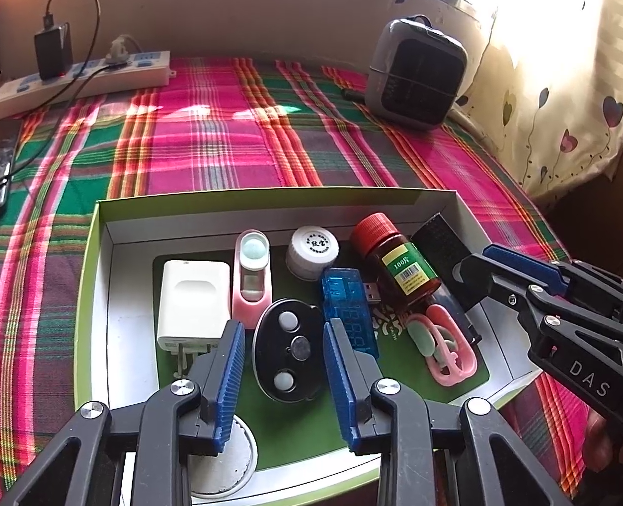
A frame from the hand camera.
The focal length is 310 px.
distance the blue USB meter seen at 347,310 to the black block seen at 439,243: 85 millimeters.
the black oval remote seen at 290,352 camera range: 122 millimeters.
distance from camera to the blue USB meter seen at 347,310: 151 millimeters.
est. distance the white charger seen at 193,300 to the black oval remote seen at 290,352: 48 millimeters.
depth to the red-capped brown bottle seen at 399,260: 162 millimeters.
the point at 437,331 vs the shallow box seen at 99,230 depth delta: 25 millimeters.
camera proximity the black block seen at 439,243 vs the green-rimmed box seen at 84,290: The green-rimmed box.
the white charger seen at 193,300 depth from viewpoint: 126 millimeters.
